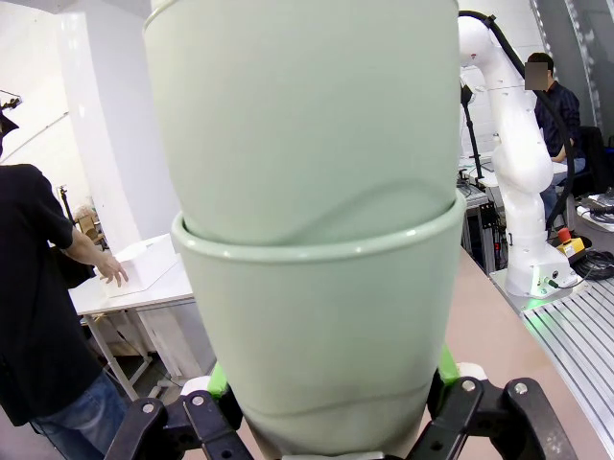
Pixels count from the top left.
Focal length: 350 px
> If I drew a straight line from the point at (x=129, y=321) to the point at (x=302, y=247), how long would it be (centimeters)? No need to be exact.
My estimate is 284 cm.
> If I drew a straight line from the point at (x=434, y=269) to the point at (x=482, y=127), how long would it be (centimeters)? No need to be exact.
My estimate is 336 cm.
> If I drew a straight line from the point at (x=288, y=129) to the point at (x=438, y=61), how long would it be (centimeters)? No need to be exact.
My estimate is 4 cm.
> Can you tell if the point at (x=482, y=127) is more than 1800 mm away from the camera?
yes
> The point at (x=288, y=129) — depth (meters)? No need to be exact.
Around 0.06 m.
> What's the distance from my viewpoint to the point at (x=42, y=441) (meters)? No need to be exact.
Estimated at 1.67 m.
